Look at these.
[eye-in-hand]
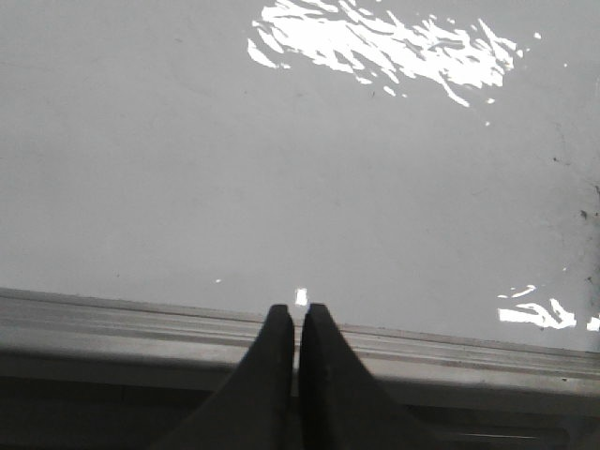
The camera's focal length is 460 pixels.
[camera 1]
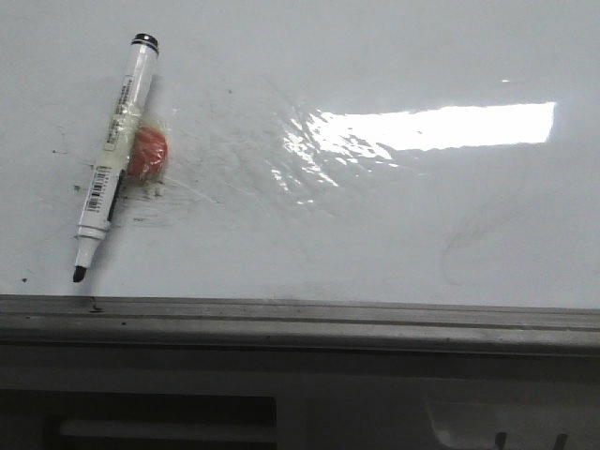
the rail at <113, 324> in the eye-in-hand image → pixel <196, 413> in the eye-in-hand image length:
93 millimetres
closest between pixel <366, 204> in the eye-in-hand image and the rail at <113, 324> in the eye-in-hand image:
the rail at <113, 324> in the eye-in-hand image
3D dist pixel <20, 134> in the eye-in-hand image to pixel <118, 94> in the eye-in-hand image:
33 millimetres
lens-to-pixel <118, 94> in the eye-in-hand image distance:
161 millimetres
